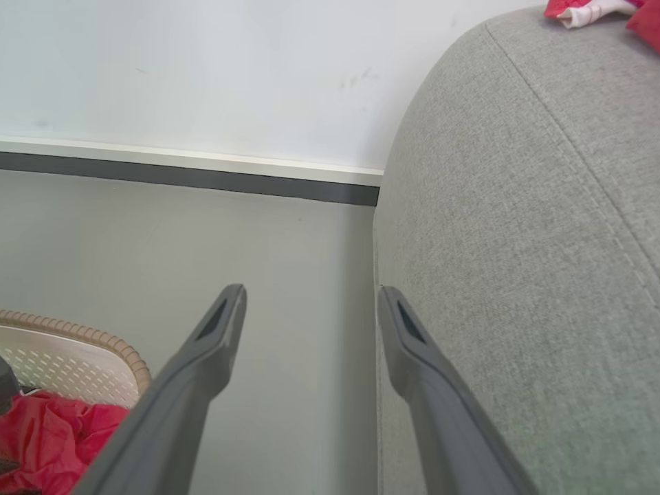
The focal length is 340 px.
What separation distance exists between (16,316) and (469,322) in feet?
1.01

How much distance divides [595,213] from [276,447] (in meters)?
0.34

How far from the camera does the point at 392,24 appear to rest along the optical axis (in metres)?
0.40

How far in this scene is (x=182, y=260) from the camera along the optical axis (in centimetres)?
46.3

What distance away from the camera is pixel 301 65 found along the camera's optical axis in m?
0.44

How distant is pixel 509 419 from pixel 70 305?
0.48m

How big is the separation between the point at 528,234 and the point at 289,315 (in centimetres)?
34.1

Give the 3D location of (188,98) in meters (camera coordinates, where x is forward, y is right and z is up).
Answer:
(0.473, -0.200, 0.209)

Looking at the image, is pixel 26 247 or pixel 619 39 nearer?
pixel 619 39

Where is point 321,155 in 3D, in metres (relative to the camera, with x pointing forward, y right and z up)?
(0.532, -0.015, 0.142)

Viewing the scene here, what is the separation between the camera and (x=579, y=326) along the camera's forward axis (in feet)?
0.33

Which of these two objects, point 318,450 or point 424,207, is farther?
point 318,450

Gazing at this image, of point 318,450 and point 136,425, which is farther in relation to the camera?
point 318,450

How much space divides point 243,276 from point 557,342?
0.41 m

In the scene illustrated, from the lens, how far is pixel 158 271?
445 millimetres

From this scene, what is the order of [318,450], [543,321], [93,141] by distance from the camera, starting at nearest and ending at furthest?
[543,321], [318,450], [93,141]

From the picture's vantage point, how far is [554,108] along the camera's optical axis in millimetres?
158

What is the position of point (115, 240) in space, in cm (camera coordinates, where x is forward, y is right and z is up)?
(46.8, -31.2, 1.0)

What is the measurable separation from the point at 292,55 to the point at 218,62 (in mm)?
97

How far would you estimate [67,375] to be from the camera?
10.67 inches

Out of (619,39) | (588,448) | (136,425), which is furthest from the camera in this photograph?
(619,39)

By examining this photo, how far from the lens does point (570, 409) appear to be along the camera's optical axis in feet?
0.30

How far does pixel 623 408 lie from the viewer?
0.08 m
